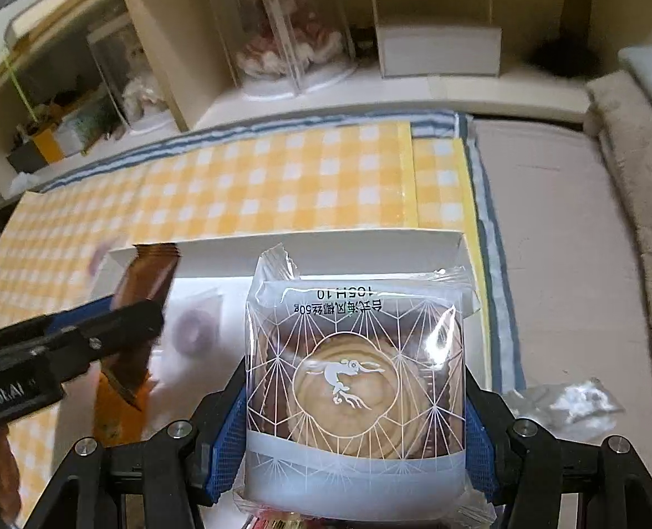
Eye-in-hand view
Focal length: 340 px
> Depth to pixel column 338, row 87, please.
422 mm
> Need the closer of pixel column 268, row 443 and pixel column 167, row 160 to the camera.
pixel column 268, row 443
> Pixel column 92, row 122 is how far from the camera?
556 mm
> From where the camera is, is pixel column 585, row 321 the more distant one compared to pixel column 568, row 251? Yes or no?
no
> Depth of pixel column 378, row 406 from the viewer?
84 mm
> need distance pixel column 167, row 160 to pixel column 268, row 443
406 mm
